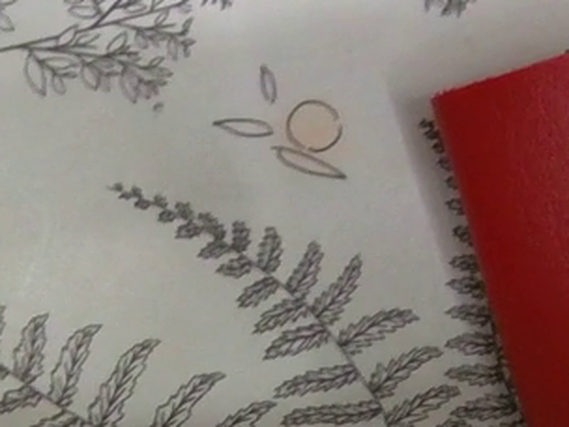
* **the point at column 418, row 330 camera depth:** 10 cm
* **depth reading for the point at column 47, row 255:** 10 cm
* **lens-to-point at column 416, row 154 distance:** 10 cm
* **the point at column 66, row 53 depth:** 10 cm
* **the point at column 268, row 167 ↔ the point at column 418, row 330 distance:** 3 cm
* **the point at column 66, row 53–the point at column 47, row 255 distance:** 3 cm
